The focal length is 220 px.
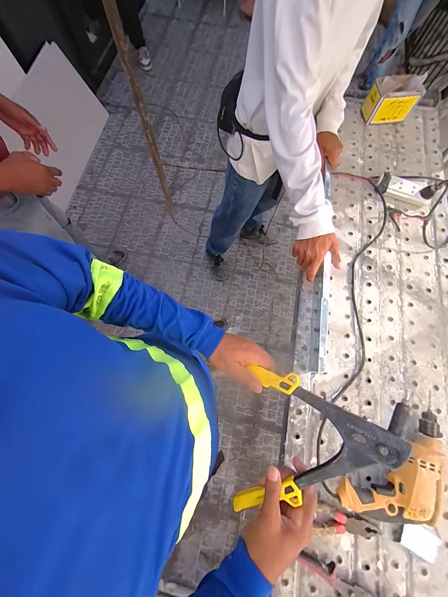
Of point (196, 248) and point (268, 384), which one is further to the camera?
point (196, 248)

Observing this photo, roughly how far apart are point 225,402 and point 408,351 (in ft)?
3.40

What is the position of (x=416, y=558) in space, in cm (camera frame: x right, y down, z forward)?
(37.8, 50.9, 42.9)

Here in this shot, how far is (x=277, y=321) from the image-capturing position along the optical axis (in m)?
1.48

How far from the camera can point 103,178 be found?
1853mm

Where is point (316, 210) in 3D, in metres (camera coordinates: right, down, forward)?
(0.204, -0.194, 0.482)

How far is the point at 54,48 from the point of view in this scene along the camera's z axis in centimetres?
141.4

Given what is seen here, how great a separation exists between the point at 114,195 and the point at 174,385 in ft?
6.47

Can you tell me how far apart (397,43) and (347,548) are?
2884 mm

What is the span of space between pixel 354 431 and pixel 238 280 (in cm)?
131.6

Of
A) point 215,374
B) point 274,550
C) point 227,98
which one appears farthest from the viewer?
point 215,374

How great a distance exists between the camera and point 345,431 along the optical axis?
0.978 feet

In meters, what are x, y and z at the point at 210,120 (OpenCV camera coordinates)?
(-0.133, -1.693, 2.084)

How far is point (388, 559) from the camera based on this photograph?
1.423 ft

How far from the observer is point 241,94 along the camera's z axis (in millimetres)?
657

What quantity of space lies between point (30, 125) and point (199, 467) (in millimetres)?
1085

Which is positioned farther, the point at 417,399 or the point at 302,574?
the point at 417,399

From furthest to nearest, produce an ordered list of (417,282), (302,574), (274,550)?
(417,282)
(302,574)
(274,550)

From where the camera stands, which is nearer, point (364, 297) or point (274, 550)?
point (274, 550)

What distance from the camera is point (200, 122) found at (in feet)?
6.95

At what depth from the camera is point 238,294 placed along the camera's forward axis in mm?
1537

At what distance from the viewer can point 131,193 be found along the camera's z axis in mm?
1794

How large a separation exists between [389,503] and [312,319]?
0.38 metres
